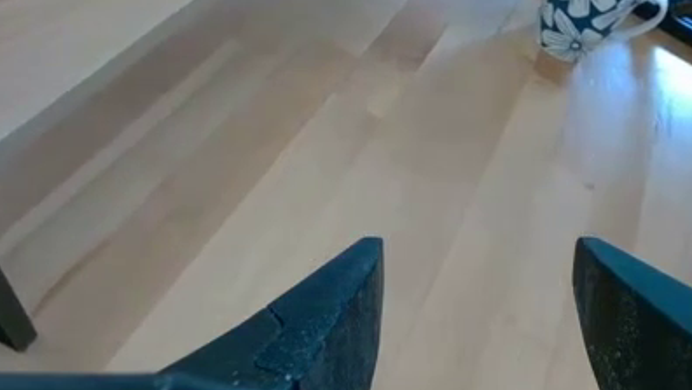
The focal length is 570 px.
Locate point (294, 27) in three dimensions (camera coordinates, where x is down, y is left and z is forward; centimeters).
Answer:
(-14.8, 4.4, 49.9)

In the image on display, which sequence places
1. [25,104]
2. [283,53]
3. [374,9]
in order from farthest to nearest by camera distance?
[374,9] → [283,53] → [25,104]

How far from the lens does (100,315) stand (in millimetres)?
340

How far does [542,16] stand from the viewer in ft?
1.837

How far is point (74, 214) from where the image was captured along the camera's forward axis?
36.7 cm

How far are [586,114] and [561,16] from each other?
0.333 ft

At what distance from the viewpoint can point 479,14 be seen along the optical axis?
0.576 metres

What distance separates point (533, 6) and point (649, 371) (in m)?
0.613

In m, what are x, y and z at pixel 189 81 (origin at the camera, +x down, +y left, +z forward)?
(-0.086, 0.116, 0.441)

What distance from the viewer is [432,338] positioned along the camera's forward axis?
0.375 metres

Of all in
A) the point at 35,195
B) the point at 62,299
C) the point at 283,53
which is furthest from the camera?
the point at 283,53

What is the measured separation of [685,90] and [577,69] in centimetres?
15.0

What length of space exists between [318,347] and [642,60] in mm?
668

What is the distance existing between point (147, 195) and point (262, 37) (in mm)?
175

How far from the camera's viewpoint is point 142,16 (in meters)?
0.263

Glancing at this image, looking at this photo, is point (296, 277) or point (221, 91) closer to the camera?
point (296, 277)

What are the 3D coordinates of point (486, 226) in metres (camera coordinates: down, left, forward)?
(0.024, -0.110, 0.432)

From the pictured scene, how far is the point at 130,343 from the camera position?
335mm

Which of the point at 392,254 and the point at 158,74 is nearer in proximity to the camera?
the point at 392,254

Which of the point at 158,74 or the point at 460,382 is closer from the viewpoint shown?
the point at 460,382

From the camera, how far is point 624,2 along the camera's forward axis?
493 millimetres

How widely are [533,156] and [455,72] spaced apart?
10.9cm

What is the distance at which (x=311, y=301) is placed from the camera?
0.259ft
